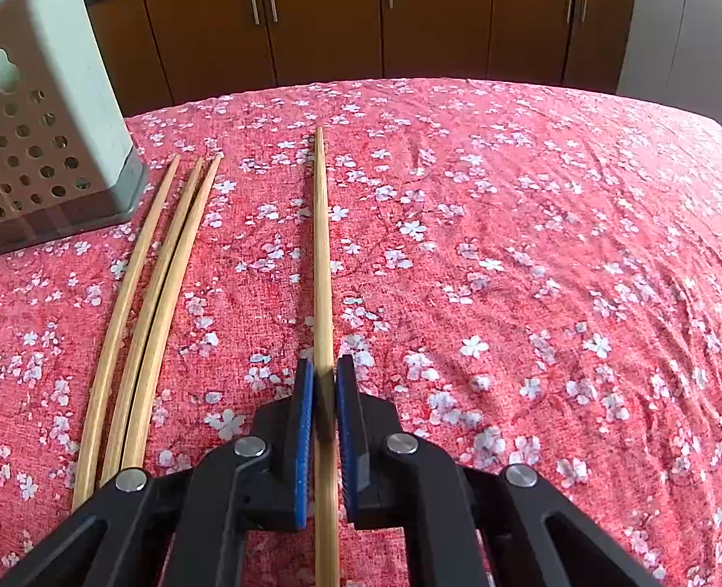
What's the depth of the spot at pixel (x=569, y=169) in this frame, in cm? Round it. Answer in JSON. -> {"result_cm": 21}
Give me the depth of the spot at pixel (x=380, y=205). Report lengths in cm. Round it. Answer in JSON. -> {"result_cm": 19}
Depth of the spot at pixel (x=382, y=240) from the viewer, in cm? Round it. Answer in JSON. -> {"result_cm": 17}
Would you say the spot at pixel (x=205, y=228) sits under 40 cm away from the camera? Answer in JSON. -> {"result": true}
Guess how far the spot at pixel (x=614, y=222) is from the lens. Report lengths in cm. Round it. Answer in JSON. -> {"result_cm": 19}
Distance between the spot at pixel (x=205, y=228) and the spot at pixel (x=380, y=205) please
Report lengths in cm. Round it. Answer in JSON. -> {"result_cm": 9}
